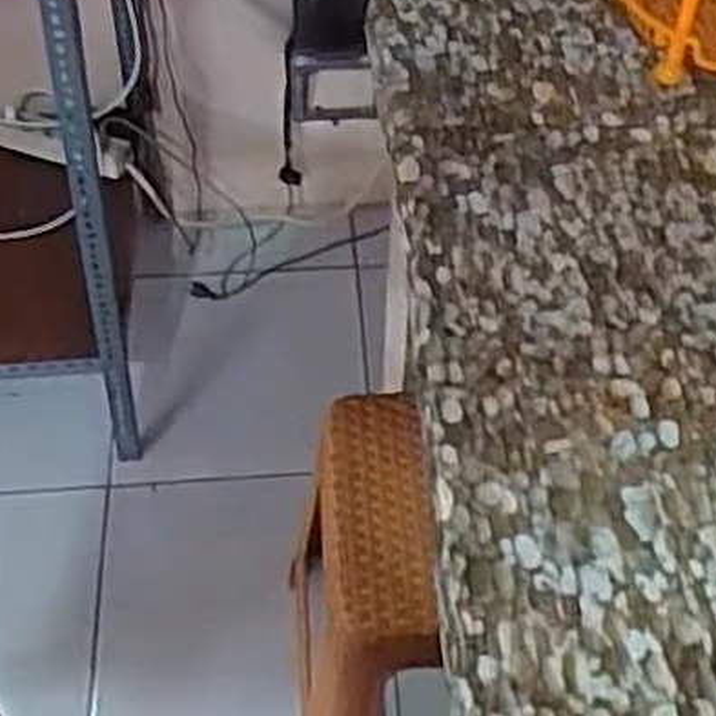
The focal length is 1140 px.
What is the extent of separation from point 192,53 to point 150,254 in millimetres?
351

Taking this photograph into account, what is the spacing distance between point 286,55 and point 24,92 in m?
0.407

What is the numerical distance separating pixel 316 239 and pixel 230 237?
15.1 cm

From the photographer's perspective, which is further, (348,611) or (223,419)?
(223,419)

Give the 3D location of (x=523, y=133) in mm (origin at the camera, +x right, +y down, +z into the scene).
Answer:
(165, -223, 1108)

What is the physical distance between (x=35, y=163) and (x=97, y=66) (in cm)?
18.9

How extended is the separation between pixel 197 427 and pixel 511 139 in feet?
2.939

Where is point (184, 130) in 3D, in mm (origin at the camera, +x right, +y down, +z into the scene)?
(-295, -389, 1912)

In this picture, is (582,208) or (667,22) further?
(667,22)

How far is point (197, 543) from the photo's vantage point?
1738 millimetres

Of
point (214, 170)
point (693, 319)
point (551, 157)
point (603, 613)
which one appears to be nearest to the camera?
point (603, 613)

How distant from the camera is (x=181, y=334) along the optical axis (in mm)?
1919

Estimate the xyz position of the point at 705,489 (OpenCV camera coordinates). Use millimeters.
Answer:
(267, 99, 880)

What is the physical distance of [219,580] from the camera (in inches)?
67.61

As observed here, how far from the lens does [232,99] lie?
1836 mm

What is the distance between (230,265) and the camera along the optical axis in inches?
77.99

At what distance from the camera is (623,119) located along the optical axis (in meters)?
1.126

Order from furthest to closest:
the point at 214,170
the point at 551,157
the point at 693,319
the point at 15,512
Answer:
the point at 214,170, the point at 15,512, the point at 551,157, the point at 693,319

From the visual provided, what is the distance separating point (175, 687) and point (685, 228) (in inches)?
39.68

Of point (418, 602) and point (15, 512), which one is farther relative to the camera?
point (15, 512)

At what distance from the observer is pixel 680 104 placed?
3.751ft

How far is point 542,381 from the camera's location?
36.87 inches

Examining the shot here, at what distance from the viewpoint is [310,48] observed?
1729 millimetres
